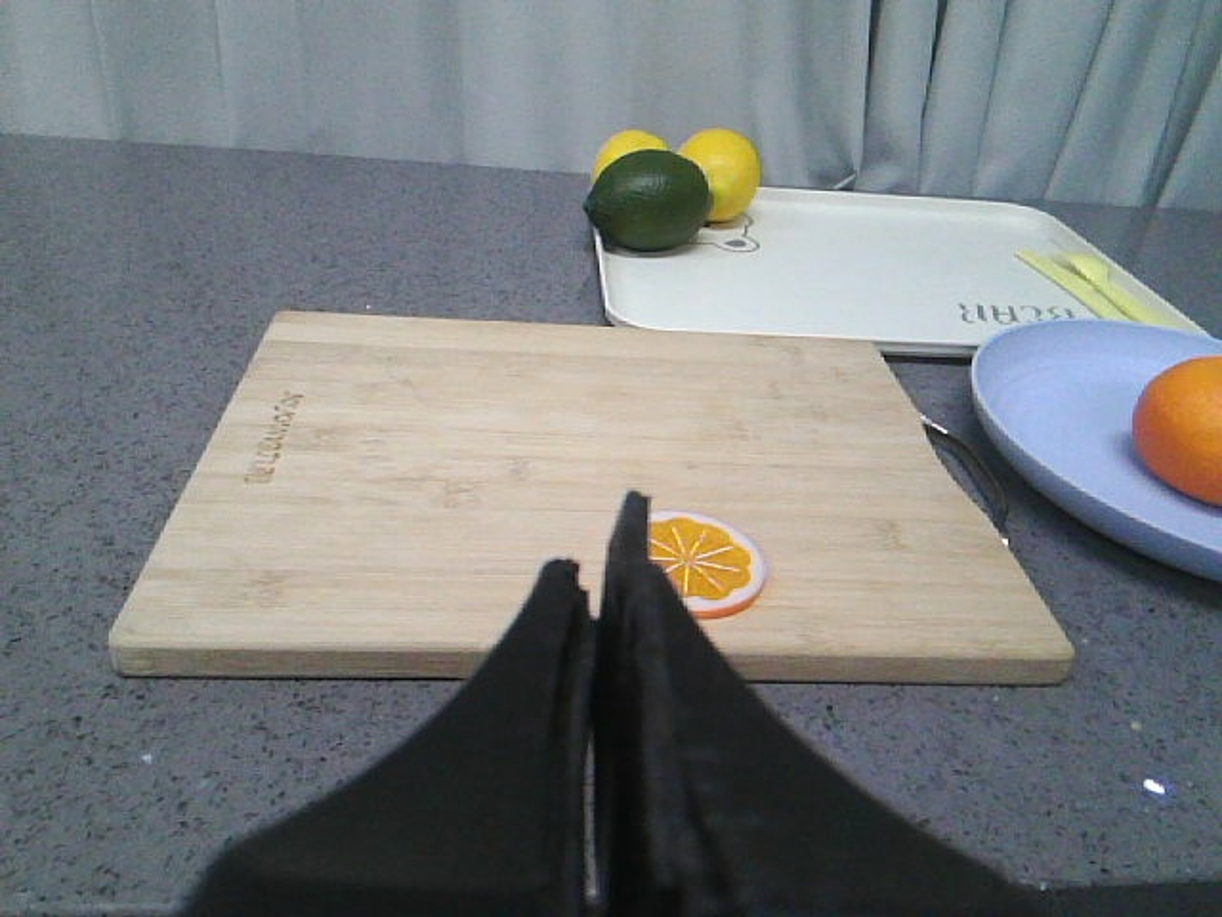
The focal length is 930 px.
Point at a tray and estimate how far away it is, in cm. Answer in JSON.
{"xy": [858, 266], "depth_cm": 66.8}
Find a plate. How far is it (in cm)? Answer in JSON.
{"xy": [1072, 432], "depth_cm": 49.6}
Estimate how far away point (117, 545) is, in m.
0.361
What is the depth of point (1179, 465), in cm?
43.3
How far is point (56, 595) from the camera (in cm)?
33.7
